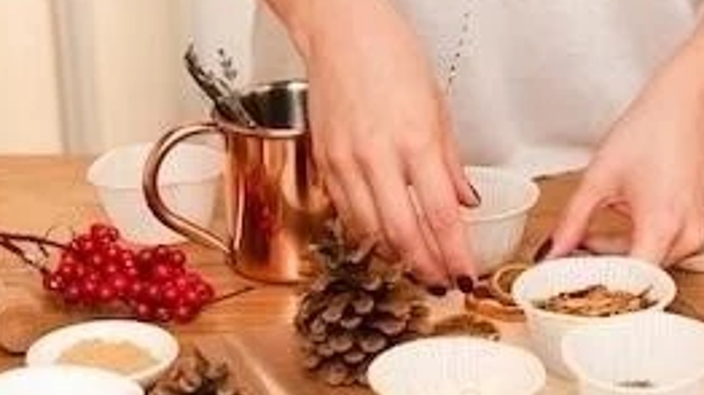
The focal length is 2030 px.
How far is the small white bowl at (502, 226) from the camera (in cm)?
143.8
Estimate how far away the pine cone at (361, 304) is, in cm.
125.6
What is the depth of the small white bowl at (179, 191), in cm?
150.6
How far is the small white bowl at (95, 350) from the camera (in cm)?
129.1
